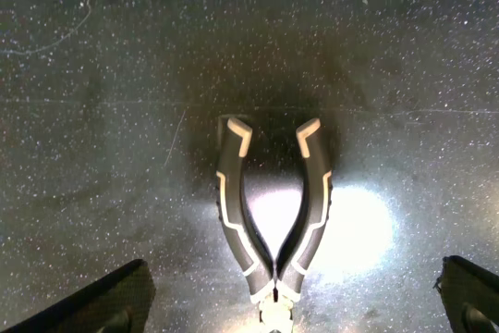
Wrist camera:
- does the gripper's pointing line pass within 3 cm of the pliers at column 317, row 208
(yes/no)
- Yes
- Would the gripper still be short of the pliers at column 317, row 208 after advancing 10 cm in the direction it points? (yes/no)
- No
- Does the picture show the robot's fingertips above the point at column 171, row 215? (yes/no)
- No
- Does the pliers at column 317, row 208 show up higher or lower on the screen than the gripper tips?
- Higher
